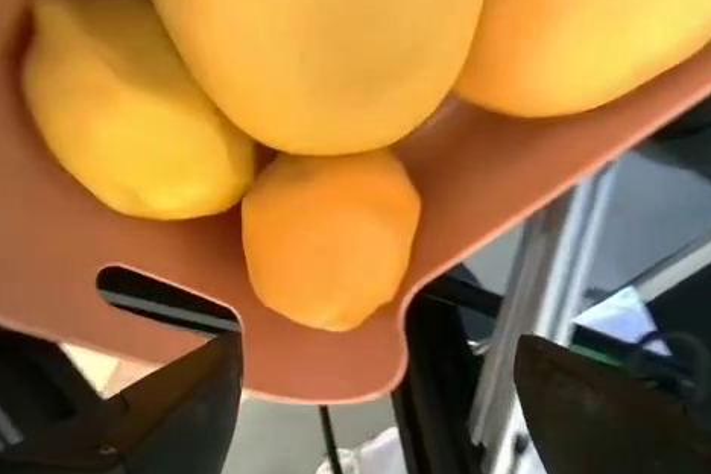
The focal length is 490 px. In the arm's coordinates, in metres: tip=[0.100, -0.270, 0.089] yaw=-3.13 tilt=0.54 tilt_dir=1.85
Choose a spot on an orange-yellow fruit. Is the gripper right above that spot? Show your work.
Orange-yellow fruit: at (330, 208)
Spot straight below the gripper: (338, 250)
Offset right in the picture ≈ -0.002 m
Offset up in the picture ≈ 0.009 m
Picture right, in the arm's axes = (cos(yaw), sin(yaw)) = (cos(-3.13), sin(-3.13)) = (-1.000, -0.012)
Picture up, in the arm's axes = (-sin(yaw), cos(yaw)) = (0.012, -1.000)
Move = offset right * picture right + offset up * picture up = -0.002 * (-1.000, -0.012) + 0.009 * (0.012, -1.000) = (0.002, -0.009) m
Goal = tip + move = (0.100, -0.270) + (0.002, -0.009) = (0.102, -0.279) m
Length of the move = sqrt(0.002^2 + (-0.009)^2) = 0.009 m
Lined up (within 0.02 m)? 0.009 < 0.02, so yes
